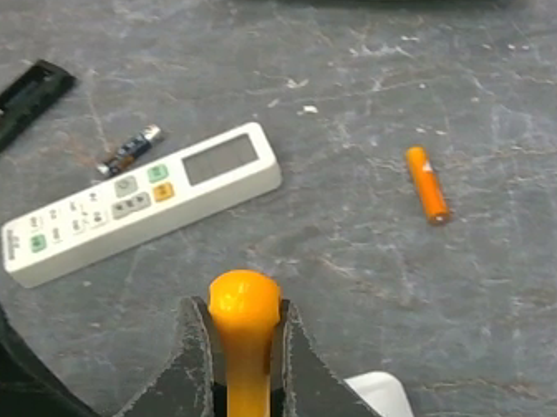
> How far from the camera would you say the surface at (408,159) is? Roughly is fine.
0.33 meters
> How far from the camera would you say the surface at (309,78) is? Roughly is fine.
0.39 meters
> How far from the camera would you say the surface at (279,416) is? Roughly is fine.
0.10 meters
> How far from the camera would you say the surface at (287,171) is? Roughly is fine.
0.35 meters
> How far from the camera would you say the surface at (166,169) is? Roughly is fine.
0.34 meters
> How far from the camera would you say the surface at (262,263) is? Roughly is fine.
0.31 meters
